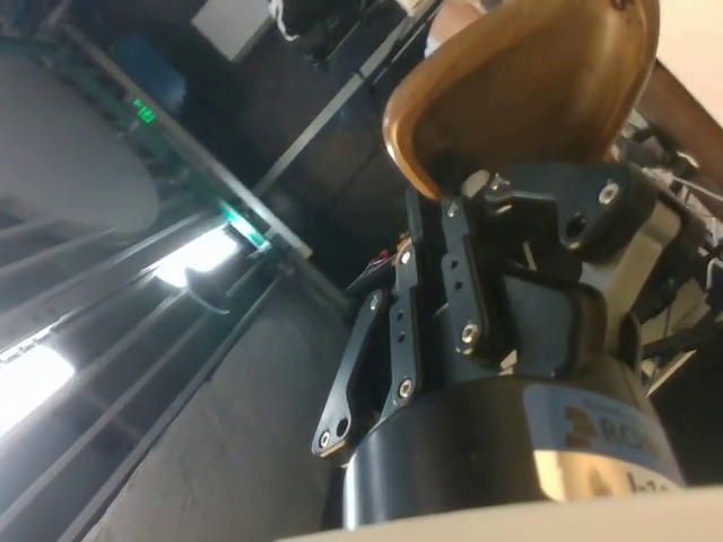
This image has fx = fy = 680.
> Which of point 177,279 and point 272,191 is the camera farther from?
point 272,191
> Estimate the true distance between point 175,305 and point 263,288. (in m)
0.90
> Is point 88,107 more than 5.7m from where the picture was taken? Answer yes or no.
No
